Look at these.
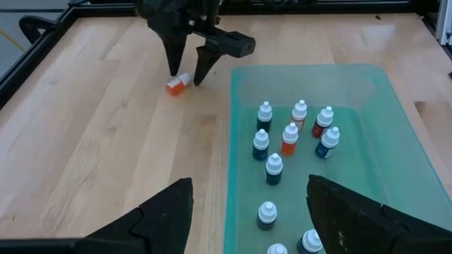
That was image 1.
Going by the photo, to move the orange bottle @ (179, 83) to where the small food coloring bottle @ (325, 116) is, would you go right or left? right
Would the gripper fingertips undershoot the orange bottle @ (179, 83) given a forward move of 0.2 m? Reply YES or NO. YES
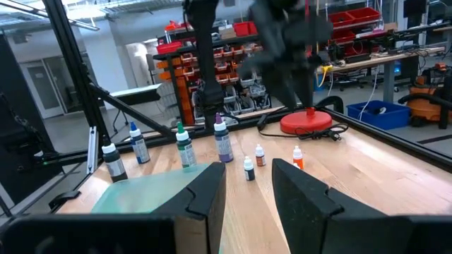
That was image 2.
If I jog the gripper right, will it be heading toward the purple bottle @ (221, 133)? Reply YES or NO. NO
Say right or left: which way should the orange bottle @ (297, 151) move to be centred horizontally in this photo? left
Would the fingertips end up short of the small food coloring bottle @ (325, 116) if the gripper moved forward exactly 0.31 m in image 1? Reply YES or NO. NO
